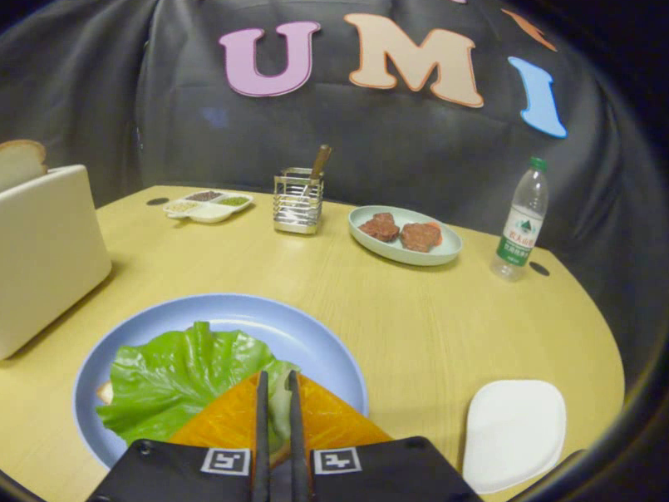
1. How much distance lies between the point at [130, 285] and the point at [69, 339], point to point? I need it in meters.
0.118 meters
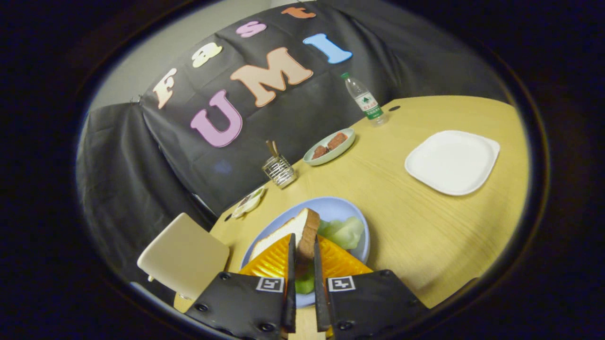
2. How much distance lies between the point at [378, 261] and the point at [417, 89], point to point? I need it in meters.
1.079 meters
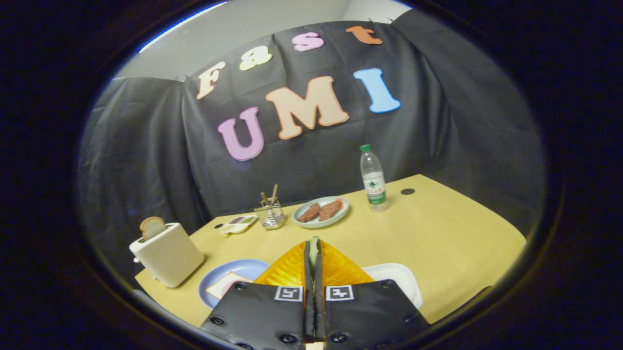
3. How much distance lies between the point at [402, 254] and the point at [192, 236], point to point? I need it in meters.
0.875 meters
